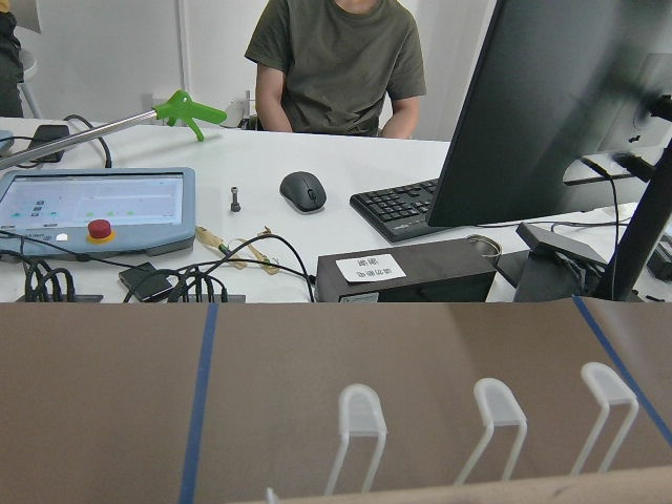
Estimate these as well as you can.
Depth estimate for the surface at [25, 64], please. Reply in plain English. From the lens, the surface at [25, 64] is about 55.4 inches away.
Nearer to camera: the surface at [571, 174], or the surface at [23, 462]? Reply in plain English. The nearer to the camera, of the surface at [571, 174] and the surface at [23, 462], is the surface at [23, 462].
Give me the depth of the surface at [196, 57]. Reply in plain English. The z-distance from the camera to the surface at [196, 57] is 84.1 inches.
Can you tell me which is farther away, the surface at [198, 371] or the surface at [123, 60]? Reply in plain English. Comparing the surface at [123, 60] and the surface at [198, 371], the more distant object is the surface at [123, 60].
